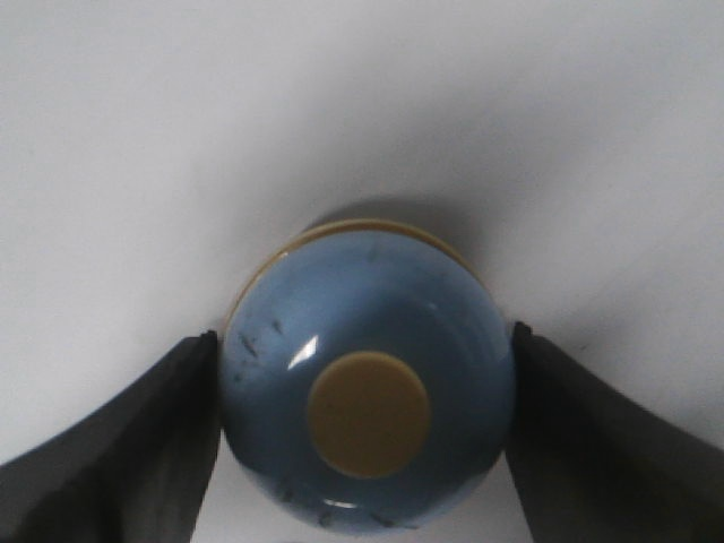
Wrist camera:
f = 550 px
Q1. Give me the direct distance from the spot at 509,257 to the spot at 515,342. In centimeters, please. Return JSON.
A1. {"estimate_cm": 3.2}

Q2. does the spot at 261,25 sit closer to the lens than the spot at 515,342 does
Return JSON.
A2. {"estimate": false}

Q3. Estimate the camera's range to the spot at 588,321. In centimeters, please. Return JSON.
A3. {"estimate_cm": 13.8}

Q4. Quick one: depth of the spot at 197,315? In centimeters, please. Return JSON.
A4. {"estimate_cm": 13.6}

Q5. The spot at 509,257 is how far from the camera? In centimeters, please. Return JSON.
A5. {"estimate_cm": 13.8}

